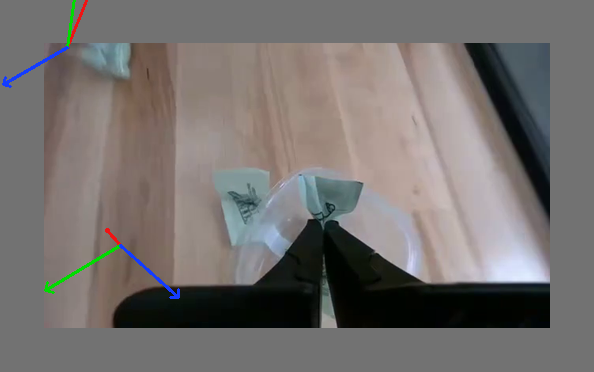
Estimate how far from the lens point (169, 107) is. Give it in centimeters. 20.2 cm
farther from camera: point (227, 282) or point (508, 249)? Point (508, 249)
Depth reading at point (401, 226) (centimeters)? 20.2 cm
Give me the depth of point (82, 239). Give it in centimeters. 15.5 cm
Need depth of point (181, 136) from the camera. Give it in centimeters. 19.4 cm
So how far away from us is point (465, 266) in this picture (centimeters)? 20.0 cm
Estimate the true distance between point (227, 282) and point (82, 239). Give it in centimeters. 9.2 cm
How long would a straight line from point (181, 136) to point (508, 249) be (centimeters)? 28.1 cm
